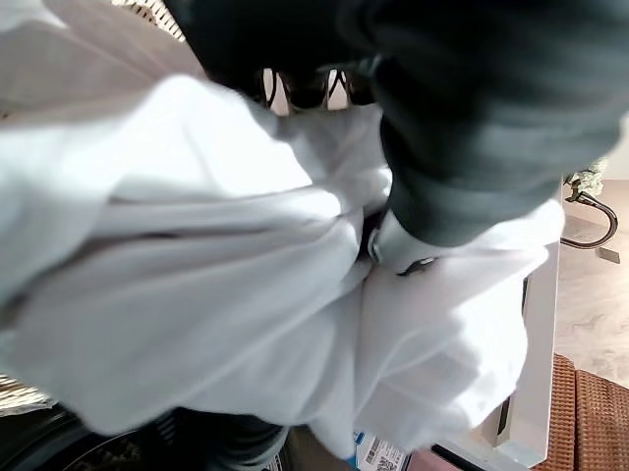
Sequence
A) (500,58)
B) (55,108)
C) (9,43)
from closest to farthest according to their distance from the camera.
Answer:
(500,58)
(55,108)
(9,43)

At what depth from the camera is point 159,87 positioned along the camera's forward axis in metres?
0.075

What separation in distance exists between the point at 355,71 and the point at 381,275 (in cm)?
6.0

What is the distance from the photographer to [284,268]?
8.6 cm

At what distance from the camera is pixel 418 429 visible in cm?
10.3

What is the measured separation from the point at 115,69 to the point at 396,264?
0.180m

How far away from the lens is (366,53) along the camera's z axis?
68 mm

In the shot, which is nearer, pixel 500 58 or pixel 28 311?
pixel 500 58

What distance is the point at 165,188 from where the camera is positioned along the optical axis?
8.0 centimetres

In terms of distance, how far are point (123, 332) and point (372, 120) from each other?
95 millimetres

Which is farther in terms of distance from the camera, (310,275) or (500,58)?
(310,275)

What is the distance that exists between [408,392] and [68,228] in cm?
10.7

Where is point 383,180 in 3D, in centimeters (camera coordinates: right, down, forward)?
(2.0, -2.4, 9.9)

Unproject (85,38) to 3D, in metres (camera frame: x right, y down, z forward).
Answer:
(-0.126, -0.116, 0.166)

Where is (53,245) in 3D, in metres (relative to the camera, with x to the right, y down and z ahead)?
(-0.066, -0.002, 0.076)

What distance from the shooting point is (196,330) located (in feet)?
0.283

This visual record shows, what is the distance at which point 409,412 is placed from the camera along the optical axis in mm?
102

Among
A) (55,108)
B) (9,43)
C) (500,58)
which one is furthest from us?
(9,43)

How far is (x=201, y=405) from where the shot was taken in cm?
9.2

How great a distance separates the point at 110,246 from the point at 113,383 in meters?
0.038

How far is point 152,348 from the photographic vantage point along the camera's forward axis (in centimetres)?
8.6

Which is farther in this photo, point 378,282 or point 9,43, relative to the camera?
point 9,43

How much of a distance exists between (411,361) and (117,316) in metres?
0.085
